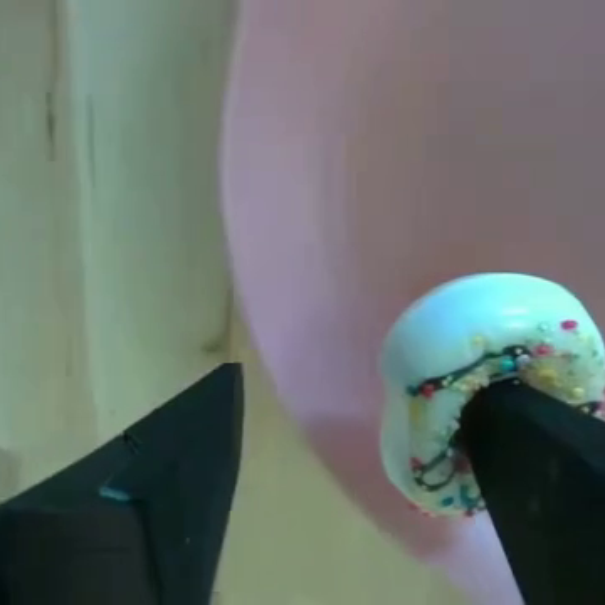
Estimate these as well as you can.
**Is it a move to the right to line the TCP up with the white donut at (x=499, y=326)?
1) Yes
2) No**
1

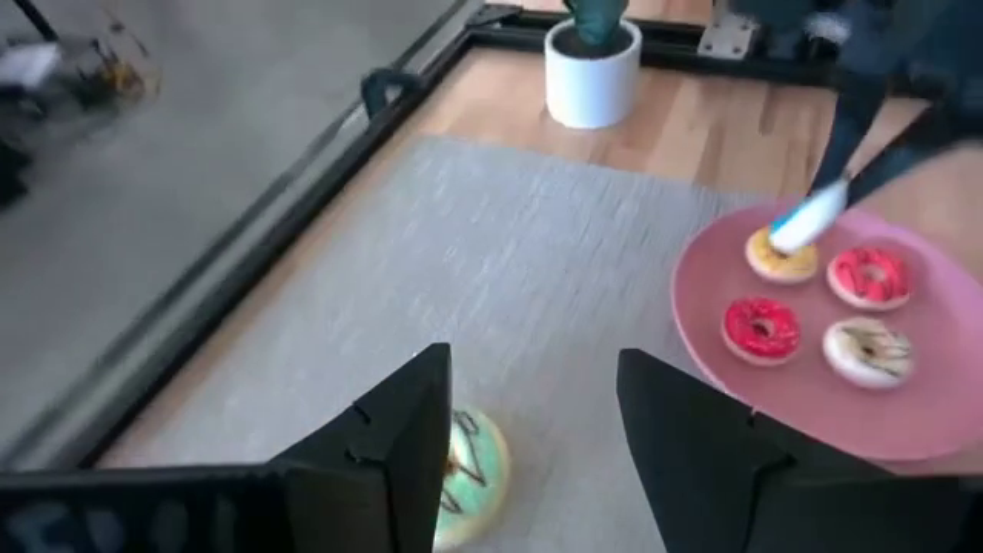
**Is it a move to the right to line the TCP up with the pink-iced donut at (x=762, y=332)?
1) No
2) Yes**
2

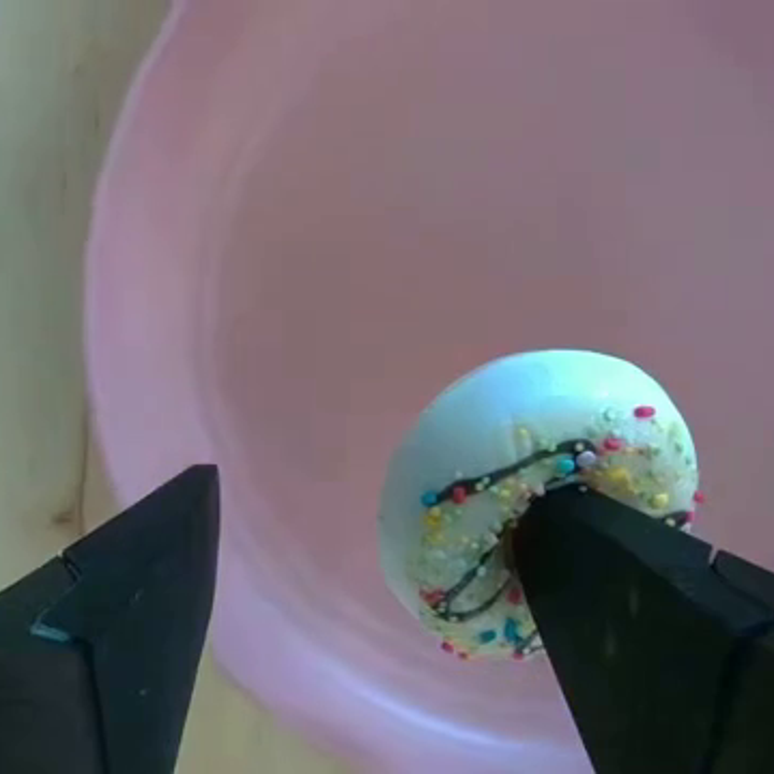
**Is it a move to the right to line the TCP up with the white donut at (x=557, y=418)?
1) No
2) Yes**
2

